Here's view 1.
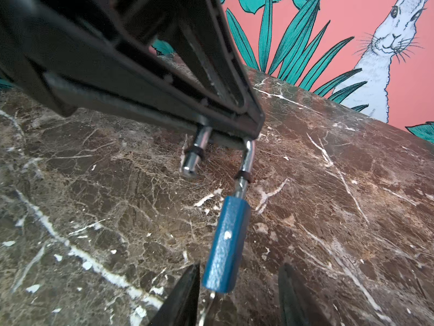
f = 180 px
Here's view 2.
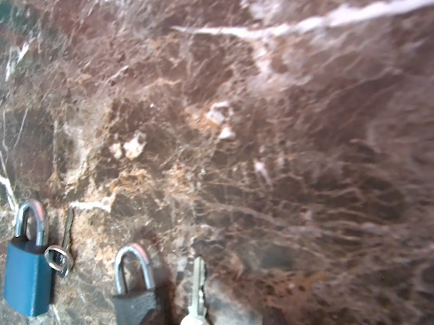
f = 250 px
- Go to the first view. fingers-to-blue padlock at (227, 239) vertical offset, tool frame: Up: 30 millimeters.
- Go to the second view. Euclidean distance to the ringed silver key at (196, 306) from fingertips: 19 millimeters.
